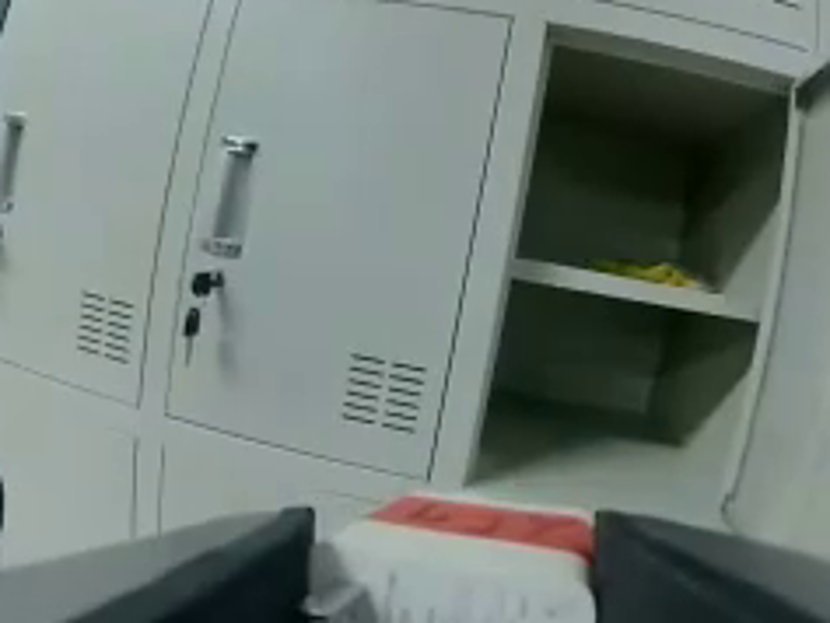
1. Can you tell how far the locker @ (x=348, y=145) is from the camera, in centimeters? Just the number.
45.7
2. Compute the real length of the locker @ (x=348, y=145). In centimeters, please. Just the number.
41.6
